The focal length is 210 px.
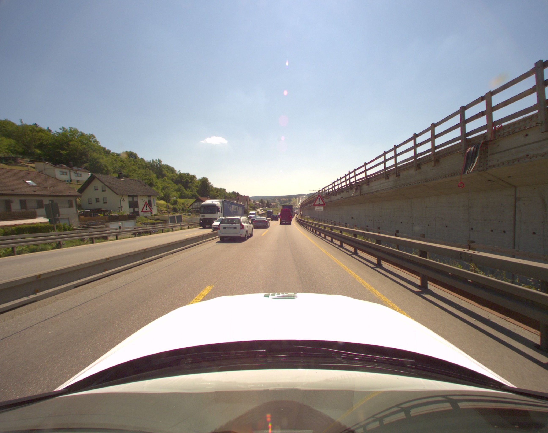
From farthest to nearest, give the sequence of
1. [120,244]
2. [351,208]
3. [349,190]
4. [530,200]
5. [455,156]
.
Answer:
[351,208] > [349,190] > [120,244] > [455,156] > [530,200]

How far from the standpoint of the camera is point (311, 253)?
27.9ft

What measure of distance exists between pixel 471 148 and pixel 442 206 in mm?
3743

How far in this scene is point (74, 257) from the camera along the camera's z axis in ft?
28.3

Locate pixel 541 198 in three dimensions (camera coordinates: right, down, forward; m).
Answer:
(7.64, -0.48, 5.93)

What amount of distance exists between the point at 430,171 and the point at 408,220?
4.10 m

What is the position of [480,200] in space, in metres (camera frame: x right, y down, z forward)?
(7.63, -0.56, 7.72)

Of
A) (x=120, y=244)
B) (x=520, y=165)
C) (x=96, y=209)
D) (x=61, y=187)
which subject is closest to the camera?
(x=520, y=165)

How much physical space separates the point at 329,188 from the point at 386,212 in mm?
12269

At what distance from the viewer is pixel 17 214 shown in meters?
24.9

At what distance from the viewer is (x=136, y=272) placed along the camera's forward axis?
5728mm

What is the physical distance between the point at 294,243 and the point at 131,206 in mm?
54802

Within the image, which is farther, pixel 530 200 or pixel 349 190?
pixel 349 190

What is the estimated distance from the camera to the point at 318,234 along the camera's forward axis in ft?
58.2

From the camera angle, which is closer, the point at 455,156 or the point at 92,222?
the point at 455,156

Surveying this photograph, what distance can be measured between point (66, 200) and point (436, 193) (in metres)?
45.7

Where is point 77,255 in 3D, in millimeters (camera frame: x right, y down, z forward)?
(-8691, 1739, 8900)

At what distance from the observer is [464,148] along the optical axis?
6981 mm

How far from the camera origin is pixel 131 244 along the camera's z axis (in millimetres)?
12239

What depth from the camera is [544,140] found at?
16.4 ft

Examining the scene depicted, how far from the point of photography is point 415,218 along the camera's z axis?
453 inches

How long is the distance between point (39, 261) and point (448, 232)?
1712 centimetres

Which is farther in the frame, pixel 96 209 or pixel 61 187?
pixel 96 209
